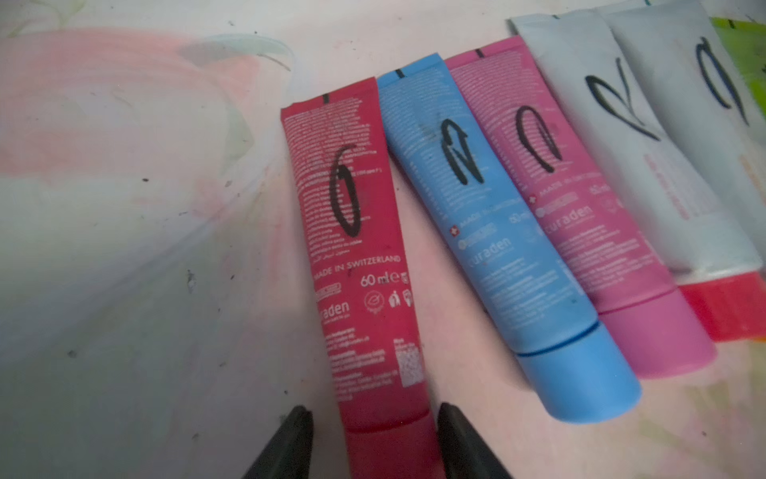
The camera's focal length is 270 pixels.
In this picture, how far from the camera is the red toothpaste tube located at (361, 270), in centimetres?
8.9 cm
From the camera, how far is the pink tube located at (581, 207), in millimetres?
98 mm
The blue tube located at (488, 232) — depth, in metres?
0.096 m
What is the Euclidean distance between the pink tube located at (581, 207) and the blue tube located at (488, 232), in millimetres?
36 mm
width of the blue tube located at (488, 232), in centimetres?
3.1 cm
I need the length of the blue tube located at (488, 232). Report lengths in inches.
5.8 in
